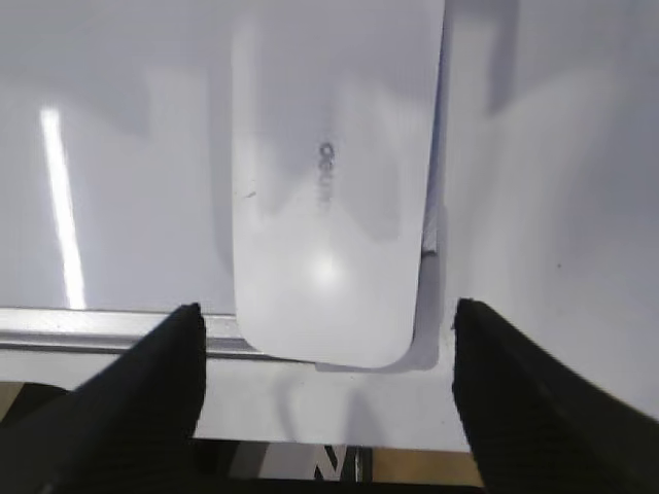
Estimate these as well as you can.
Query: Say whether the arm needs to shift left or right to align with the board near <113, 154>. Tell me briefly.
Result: The board near <113, 154> lies to the gripper's left.
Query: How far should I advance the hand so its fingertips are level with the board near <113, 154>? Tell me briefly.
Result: The approach depth from the fingertips to the board near <113, 154> is about 0.098m.
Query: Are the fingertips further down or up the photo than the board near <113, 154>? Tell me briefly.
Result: The fingertips are further down in the photo.
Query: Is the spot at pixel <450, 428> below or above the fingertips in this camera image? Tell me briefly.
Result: The spot at pixel <450, 428> appears below the fingertips in the camera image.
